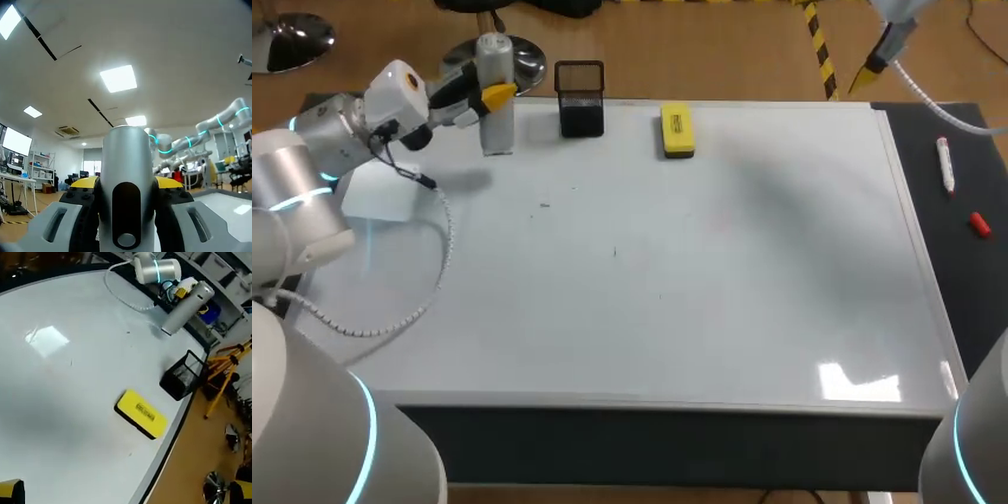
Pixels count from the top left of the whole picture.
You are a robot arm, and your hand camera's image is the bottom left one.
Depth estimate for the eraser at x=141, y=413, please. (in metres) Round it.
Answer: 0.36 m
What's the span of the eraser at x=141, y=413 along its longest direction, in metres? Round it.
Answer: 0.12 m
